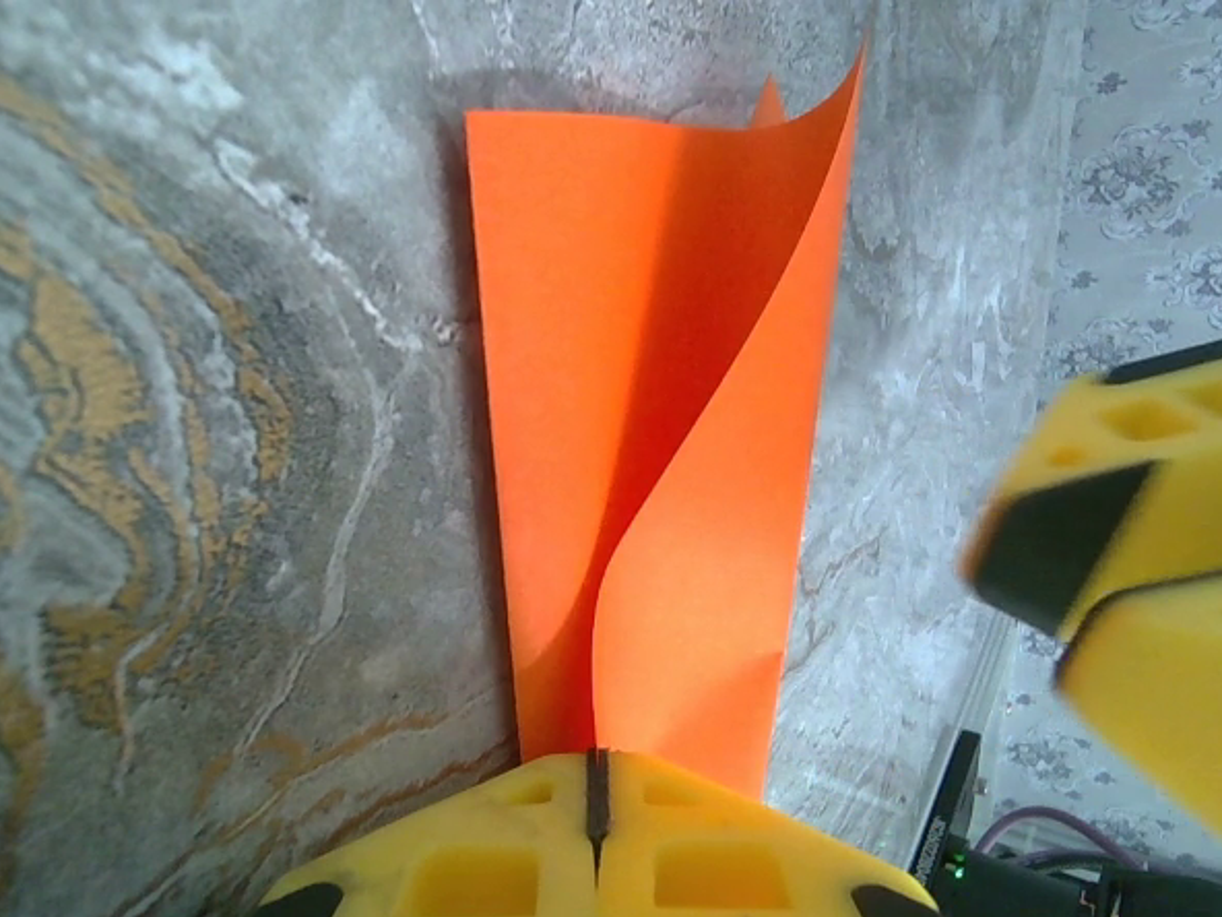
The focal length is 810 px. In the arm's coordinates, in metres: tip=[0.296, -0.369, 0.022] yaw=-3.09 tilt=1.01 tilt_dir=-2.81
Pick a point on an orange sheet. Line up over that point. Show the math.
Orange sheet: pixel (659, 259)
Spot straight below the gripper: (535, 778)
Error right in the image ≈ 0.013 m
Error up in the image ≈ 0.061 m
Image right, in the arm's axes = (cos(yaw), sin(yaw)) = (cos(-3.09), sin(-3.09)) = (-0.999, -0.052)
Image up, in the arm's axes = (-sin(yaw), cos(yaw)) = (0.052, -0.999)
Move = error right × image right + error up × image up = 0.013 × (-0.999, -0.052) + 0.061 × (0.052, -0.999) = (-0.010, -0.062) m
Goal = tip + move = (0.296, -0.369) + (-0.010, -0.062) = (0.286, -0.431) m
Length of the move = √((-0.010)² + (-0.062)²) = 0.063 m
Already lined up (within 0.02 m)? 0.063 ≥ 0.02, so no
